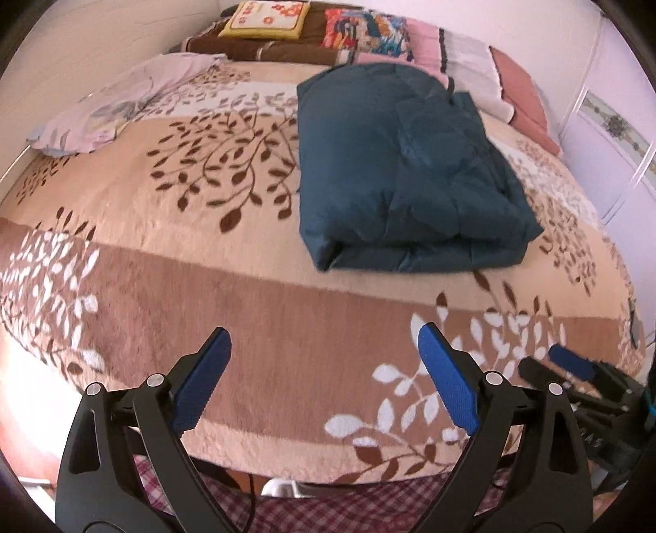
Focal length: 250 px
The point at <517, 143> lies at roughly 0.621 meters from the camera.
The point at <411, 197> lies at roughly 0.177 meters from the camera.
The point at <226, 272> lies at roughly 0.220 meters from the camera.
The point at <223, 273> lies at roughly 0.220 meters from the camera.
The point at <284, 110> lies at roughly 0.414 meters from the camera.
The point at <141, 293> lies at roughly 0.192 meters from the camera.
